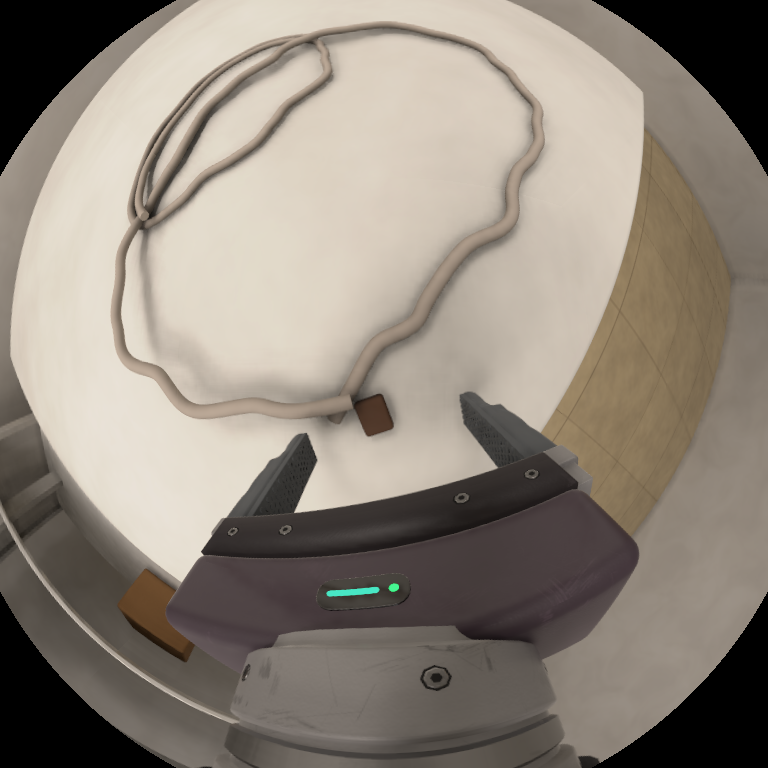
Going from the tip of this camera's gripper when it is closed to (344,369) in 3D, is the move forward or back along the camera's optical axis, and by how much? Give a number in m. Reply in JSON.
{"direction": "forward", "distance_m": 0.020}

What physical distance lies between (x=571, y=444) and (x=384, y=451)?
122.2 cm

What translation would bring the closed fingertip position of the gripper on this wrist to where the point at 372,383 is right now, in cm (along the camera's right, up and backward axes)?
(-1.0, 3.3, -2.2)

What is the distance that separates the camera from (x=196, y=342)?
0.196 meters

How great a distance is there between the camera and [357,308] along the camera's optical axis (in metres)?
0.192

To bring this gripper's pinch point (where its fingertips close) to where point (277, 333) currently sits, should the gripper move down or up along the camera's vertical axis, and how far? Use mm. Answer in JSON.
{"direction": "up", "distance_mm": 73}

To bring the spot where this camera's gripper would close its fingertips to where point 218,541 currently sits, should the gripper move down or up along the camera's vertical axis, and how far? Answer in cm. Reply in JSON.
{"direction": "down", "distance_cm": 1.7}

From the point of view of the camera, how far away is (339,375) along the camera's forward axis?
20.4cm

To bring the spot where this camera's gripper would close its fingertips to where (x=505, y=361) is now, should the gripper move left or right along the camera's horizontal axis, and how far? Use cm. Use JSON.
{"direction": "right", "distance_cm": 10.0}

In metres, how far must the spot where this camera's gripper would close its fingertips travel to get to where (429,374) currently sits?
0.057

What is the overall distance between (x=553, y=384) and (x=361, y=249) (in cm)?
20.2

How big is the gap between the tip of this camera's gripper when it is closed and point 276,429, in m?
0.100

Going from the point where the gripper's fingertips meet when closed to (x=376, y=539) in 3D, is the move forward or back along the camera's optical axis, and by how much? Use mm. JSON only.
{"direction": "back", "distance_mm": 127}

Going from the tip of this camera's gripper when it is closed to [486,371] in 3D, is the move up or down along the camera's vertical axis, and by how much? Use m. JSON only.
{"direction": "up", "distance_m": 0.042}

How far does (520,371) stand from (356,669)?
0.225 metres

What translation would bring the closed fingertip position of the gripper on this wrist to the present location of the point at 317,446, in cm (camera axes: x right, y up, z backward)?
(-5.8, -2.2, -3.4)

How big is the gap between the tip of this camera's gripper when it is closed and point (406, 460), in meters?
0.054

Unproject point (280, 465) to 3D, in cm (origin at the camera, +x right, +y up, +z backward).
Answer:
(-5.9, -4.6, -13.6)

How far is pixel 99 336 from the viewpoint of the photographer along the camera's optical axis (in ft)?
0.621

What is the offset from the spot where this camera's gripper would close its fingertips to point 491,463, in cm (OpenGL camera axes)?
(9.9, -4.2, -4.0)
